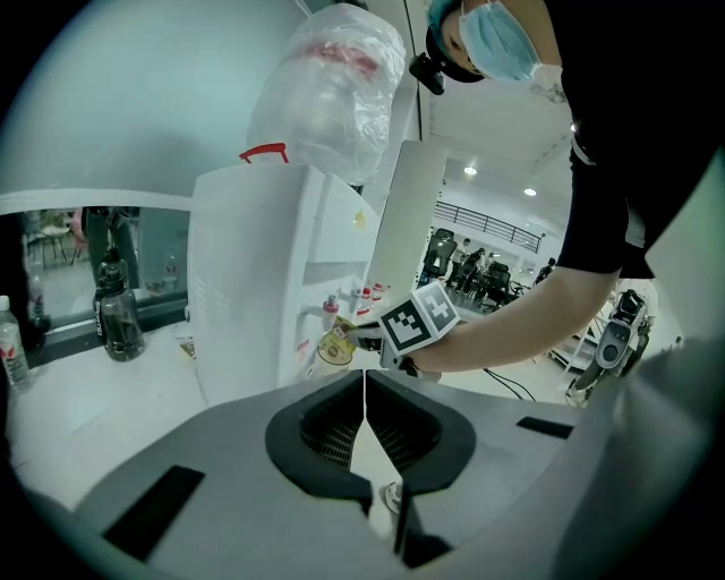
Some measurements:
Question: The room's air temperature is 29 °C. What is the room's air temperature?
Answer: The room's air temperature is 29 °C.

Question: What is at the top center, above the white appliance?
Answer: It is a large clear plastic bag.

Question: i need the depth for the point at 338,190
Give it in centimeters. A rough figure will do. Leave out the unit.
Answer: 19

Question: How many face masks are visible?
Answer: Just one.

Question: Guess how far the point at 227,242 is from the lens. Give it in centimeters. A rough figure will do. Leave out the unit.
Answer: 18

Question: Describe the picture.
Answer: A fisheye view past a gripper's dark jaws shows a masked person in a dark shirt reaching toward a white appliance on a white table, with bottles on the left and an open room with black chairs behind.

